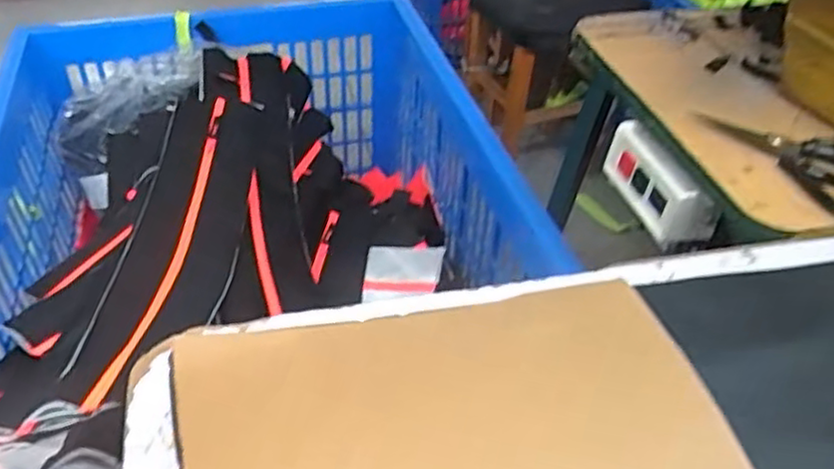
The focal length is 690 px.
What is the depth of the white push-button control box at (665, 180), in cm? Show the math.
Endpoints: (615, 129), (710, 240)
Physical span ~ 12.1 cm
Span in the image = sqrt((710 - 615)**2 + (240 - 129)**2) = 146 px
Depth = focal length * physical span / span in the image = 690 * 12.1 / 146 = 57.2 cm
